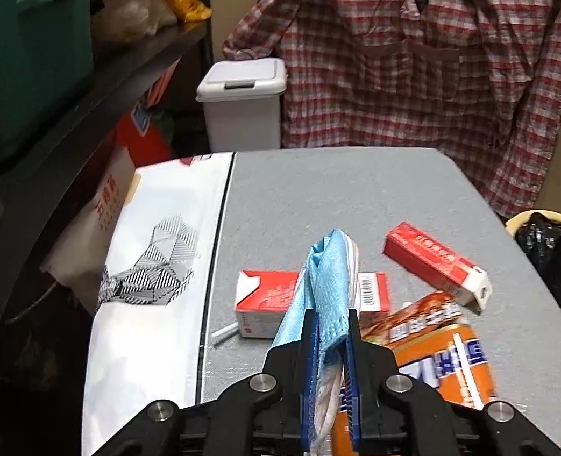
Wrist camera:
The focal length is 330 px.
Relative to the camera, is the spot at (416, 393) farther off than the spot at (174, 268)?
Answer:
No.
Is it the spot at (207, 411) or the spot at (61, 211) that's closer to the camera?
Answer:
The spot at (207, 411).
For my depth test, please say which of the spot at (557, 157) and the spot at (490, 410) is the farther object.
Answer:
The spot at (557, 157).
Give the depth of the spot at (442, 85) relative to the camera. Measure in m.
Answer:
0.741 meters.
need distance the spot at (416, 393) to the spot at (174, 268)
Measure in m.
Answer:
0.296 meters.
